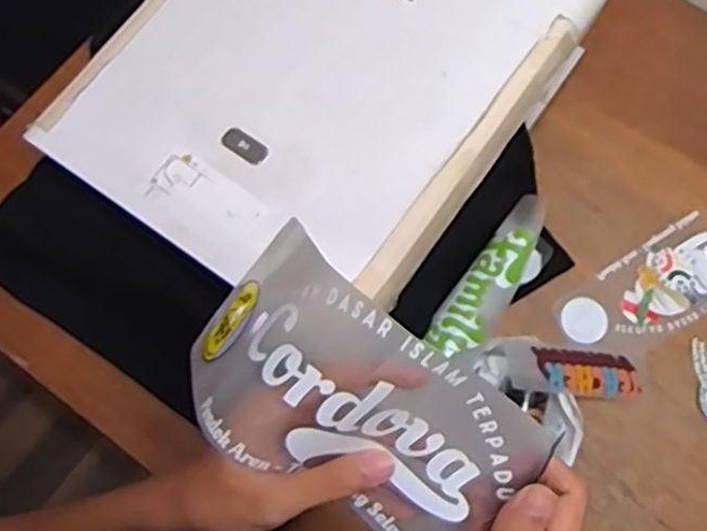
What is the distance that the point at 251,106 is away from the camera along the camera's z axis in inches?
28.71

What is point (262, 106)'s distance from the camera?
728mm

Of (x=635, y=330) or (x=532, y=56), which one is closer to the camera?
(x=532, y=56)

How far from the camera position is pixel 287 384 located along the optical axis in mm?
346

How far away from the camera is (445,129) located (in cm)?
72.2

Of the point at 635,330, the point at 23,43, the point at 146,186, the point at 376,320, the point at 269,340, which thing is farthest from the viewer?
the point at 23,43

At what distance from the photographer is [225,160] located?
0.712 metres

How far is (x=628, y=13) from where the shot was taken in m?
0.993

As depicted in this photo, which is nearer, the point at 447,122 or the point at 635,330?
the point at 447,122

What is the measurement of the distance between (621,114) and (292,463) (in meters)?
0.740

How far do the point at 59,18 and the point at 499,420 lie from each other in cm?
151.6

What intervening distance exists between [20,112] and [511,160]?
1.984ft

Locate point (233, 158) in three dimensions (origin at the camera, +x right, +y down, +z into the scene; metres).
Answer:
(-0.119, -0.107, 0.716)

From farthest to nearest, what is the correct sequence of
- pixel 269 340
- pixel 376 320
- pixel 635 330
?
pixel 635 330 → pixel 269 340 → pixel 376 320

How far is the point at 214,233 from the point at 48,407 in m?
1.054

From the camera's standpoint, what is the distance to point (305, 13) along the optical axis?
764 millimetres

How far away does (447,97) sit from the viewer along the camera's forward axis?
2.409 feet

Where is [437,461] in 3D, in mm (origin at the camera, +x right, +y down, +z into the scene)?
(42, 97, 354)

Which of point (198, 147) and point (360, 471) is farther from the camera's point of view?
point (198, 147)

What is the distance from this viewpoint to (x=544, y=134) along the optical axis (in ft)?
2.968

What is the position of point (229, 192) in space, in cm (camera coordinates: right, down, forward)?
(-12.2, -7.1, 70.7)

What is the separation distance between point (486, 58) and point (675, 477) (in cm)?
50.1

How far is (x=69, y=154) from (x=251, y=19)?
0.233 meters
